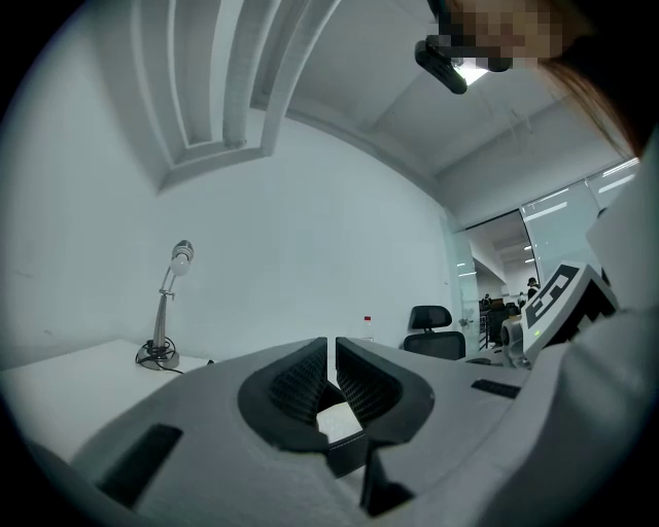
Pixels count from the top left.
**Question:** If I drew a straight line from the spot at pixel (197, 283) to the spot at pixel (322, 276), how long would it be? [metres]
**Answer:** 0.589 m

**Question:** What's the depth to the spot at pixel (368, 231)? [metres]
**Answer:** 1.036 m

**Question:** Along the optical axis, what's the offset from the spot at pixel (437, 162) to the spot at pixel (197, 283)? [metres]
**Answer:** -1.733 m

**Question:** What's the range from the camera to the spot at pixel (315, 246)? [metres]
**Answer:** 0.829 m

